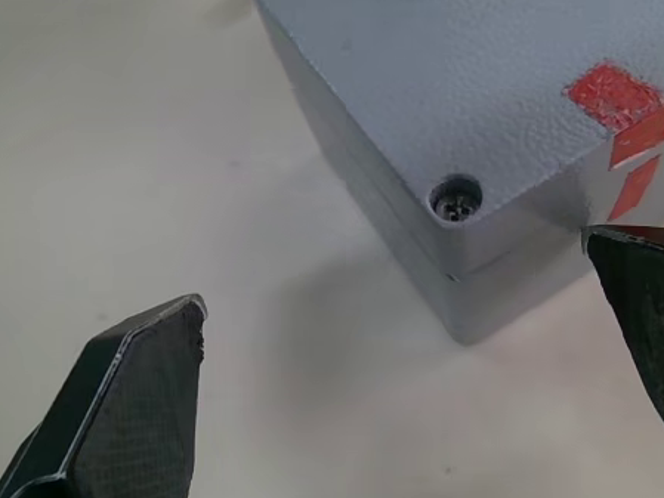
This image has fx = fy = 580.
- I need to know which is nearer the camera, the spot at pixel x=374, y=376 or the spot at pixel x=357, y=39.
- the spot at pixel x=357, y=39
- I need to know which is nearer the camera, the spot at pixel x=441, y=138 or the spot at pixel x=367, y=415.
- the spot at pixel x=441, y=138
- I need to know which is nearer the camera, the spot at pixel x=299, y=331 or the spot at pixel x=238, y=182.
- the spot at pixel x=299, y=331
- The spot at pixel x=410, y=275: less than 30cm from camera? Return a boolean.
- true
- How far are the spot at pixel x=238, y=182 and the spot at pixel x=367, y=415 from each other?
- 7.7cm
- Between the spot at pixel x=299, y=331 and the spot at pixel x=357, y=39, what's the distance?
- 7.2cm
